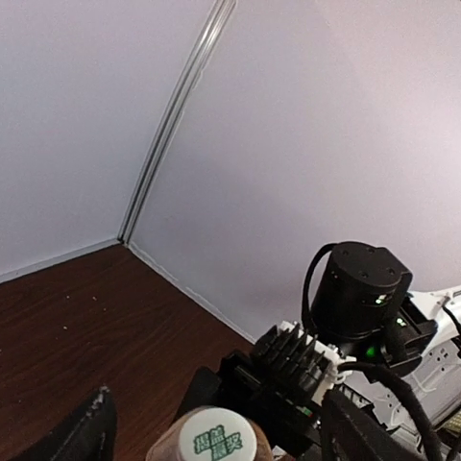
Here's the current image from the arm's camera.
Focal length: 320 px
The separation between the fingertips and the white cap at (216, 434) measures 17 millimeters.
